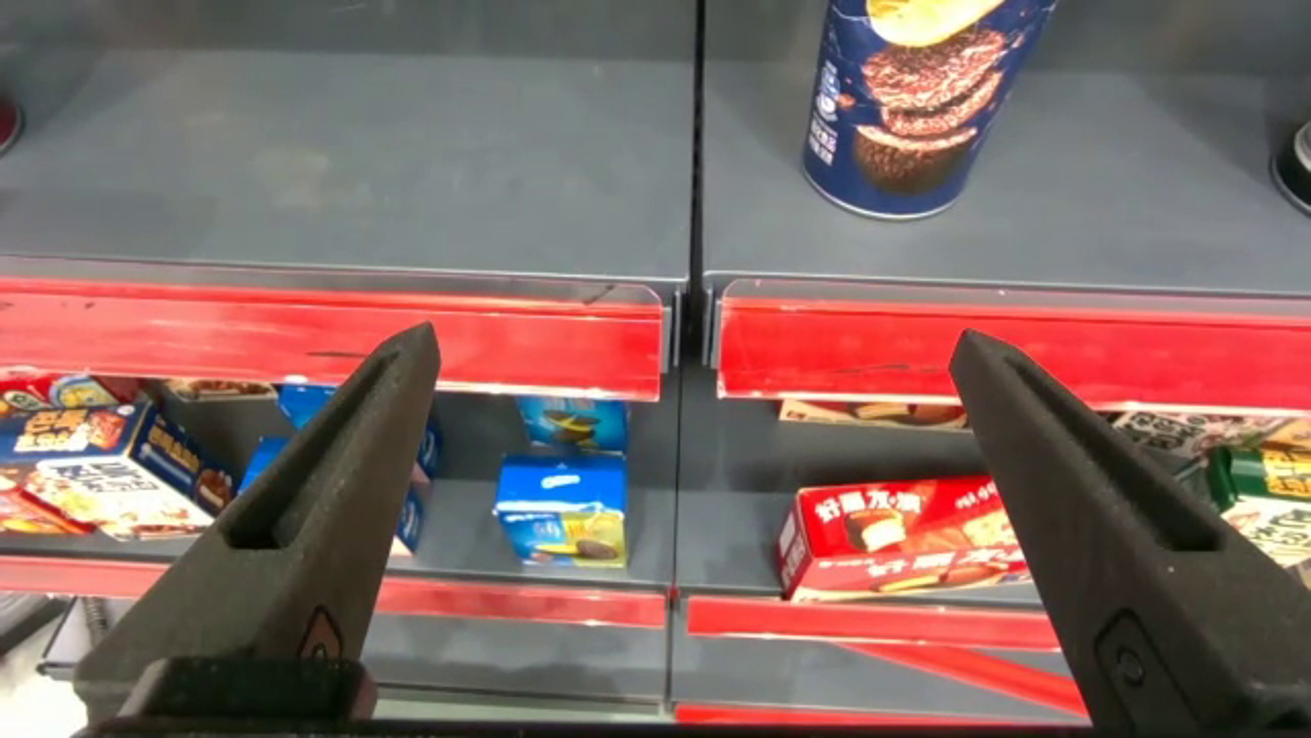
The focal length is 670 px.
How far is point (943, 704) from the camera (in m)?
0.701
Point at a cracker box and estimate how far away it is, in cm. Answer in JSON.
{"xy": [890, 536], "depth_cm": 50.1}
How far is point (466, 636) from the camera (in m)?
0.702
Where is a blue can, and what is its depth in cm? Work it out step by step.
Location: (922, 58)
Edges: (816, 86), (994, 113)
Size in pixels = √((994 - 816)² + (113 - 86)²) = 180 px
Physical size ≈ 6.2 cm
Depth = focal length × physical size / size in pixels = 670 × 6.2 / 180 = 23.1 cm
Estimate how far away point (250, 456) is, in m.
0.638
